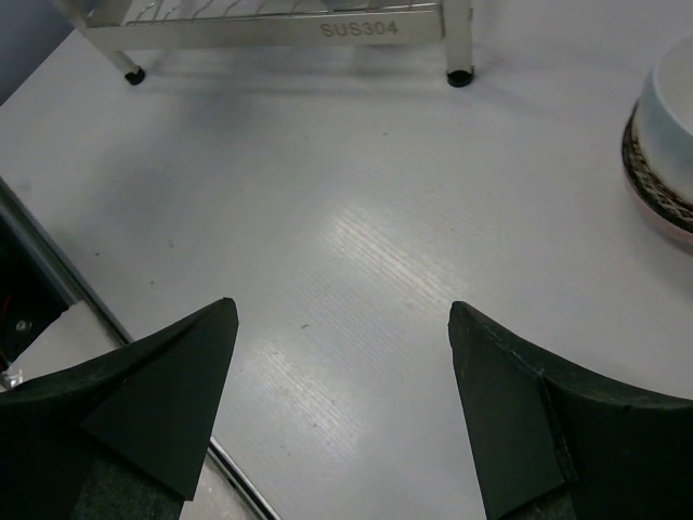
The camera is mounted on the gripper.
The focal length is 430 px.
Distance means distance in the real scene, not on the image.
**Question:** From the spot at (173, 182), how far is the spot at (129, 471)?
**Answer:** They're about 39.4 cm apart.

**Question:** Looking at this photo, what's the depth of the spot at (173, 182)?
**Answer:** The camera is 43.0 cm from the spot at (173, 182).

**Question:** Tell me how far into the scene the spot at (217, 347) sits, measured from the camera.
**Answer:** Roughly 13.1 cm.

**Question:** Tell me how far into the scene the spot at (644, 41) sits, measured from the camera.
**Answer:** Approximately 33.8 cm.

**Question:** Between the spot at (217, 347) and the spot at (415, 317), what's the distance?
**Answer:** I'd say 20.3 cm.

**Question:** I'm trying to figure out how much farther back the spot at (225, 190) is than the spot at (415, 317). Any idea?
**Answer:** My estimate is 9.3 cm.

